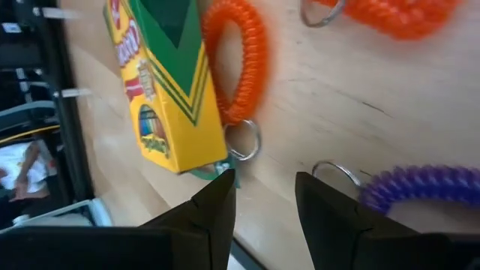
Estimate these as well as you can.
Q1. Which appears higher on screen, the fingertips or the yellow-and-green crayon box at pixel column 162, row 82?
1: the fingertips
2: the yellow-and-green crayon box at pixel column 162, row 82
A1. 2

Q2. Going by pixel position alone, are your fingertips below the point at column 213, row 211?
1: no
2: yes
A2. 1

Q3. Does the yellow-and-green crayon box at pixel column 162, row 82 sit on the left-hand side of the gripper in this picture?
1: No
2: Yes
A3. 2

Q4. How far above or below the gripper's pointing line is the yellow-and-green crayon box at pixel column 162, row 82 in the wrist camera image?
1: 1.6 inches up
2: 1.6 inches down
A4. 1

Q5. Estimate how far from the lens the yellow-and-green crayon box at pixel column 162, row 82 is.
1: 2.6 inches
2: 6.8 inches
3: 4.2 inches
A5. 3

